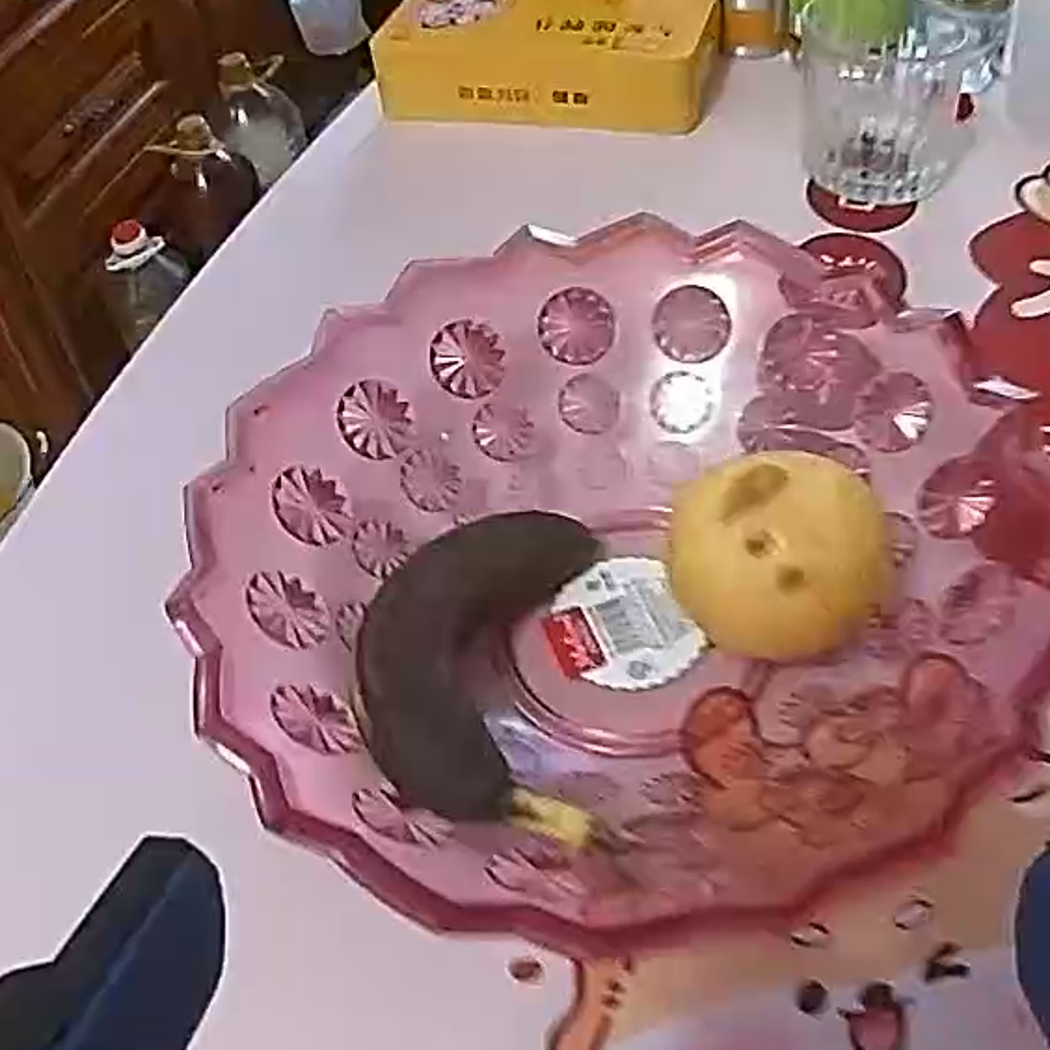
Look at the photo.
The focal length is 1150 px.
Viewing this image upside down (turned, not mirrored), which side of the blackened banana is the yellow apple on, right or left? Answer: left
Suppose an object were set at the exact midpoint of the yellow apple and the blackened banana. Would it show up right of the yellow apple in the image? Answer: no
